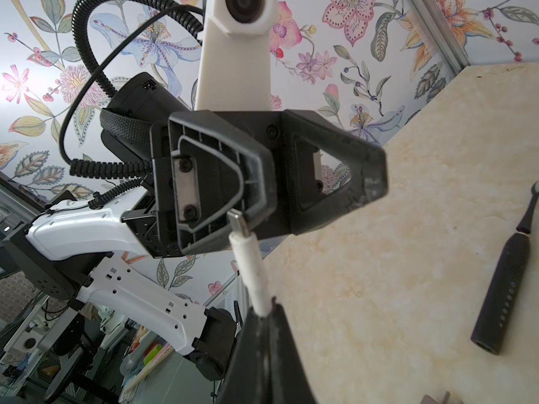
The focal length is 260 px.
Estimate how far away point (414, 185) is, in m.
0.511
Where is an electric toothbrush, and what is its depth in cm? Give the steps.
Pixel: (502, 278)
Endpoints: (483, 349), (537, 182)
Size in pixels = sqrt((537 - 483)**2 + (349 - 182)**2) = 176 px
True size ~ 21.7 cm
Depth = focal length * true size / size in pixels = 260 * 21.7 / 176 = 32.1 cm
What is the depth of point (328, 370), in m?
0.400
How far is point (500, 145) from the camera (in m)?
0.430
